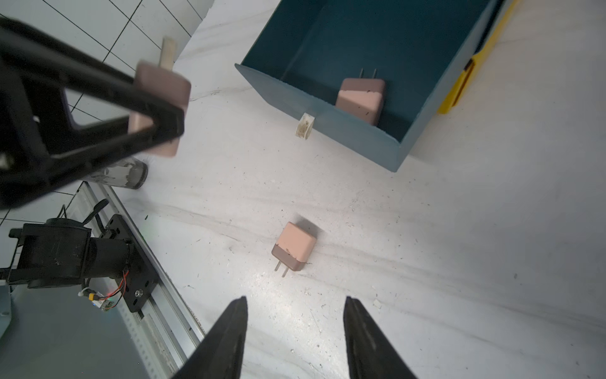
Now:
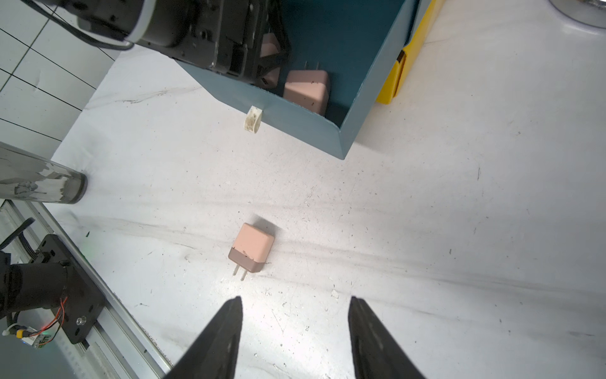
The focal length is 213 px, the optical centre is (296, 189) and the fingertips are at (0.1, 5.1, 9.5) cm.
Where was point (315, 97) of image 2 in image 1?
[370, 107]
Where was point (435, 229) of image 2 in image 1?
[497, 250]
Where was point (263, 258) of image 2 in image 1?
[305, 258]
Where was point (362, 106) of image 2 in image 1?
[423, 120]
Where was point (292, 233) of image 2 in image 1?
[334, 237]
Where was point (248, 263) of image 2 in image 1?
[290, 261]
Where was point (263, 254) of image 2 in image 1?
[305, 254]
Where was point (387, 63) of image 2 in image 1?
[454, 76]
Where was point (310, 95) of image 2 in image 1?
[365, 104]
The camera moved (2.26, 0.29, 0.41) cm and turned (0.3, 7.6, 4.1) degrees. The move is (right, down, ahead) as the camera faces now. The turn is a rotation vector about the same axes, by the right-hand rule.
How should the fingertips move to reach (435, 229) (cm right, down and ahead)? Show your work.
Same point in image 1: (497, 250)
Lens distortion: small
Without the rotation = (497, 250) rotated by (-0.3, -7.6, -4.1) degrees = (453, 233)
Shift in x = 453 - 435 = 18 px
Pixels from centre = 453 - 296 = 157 px
Depth = (focal length · move right - pixels from centre · move ahead) / shift = (213 · 2.26 - 157 · 0.41) / 18 = (481.38 - 64.37) / 18 = 417.01 / 18 = 23.2 cm
Right of the camera ≈ 15.3 cm
Down from the camera ≈ 4.1 cm
Offset = (right, down, depth) - fingertips = (15.3, 4.1, 23.2) - (0.1, 5.1, 9.5) = (15.2, -1.0, 13.7) cm
Between the fingers? no
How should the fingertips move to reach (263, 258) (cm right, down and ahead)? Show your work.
Same point in image 1: (305, 258)
Lens distortion: small
Without the rotation = (305, 258) rotated by (-0.3, -7.6, -4.1) degrees = (282, 260)
Shift in x = 282 - 263 = 19 px
Pixels from centre = 282 - 296 = -14 px
Depth = (focal length · move right - pixels from centre · move ahead) / shift = (213 · 2.26 - (-14) · 0.41) / 19 = (481.38 - (-5.74)) / 19 = 487.12 / 19 = 25.6 cm
Right of the camera ≈ -3.9 cm
Down from the camera ≈ 7.7 cm
Offset = (right, down, depth) - fingertips = (-3.9, 7.7, 25.6) - (0.1, 5.1, 9.5) = (-4.0, 2.6, 16.1) cm
Between the fingers? no
